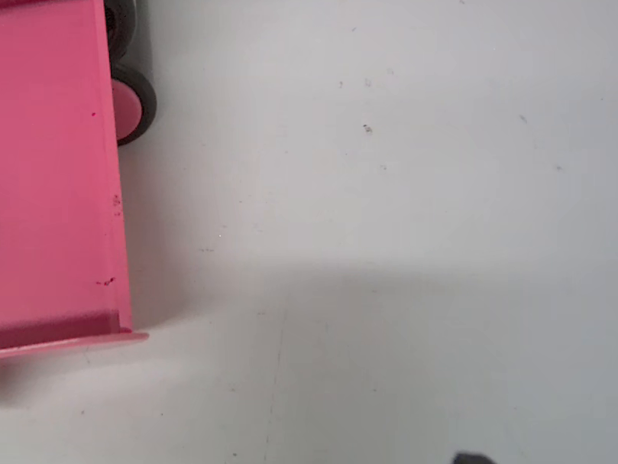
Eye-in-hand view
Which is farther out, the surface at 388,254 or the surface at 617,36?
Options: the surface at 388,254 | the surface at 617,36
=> the surface at 617,36
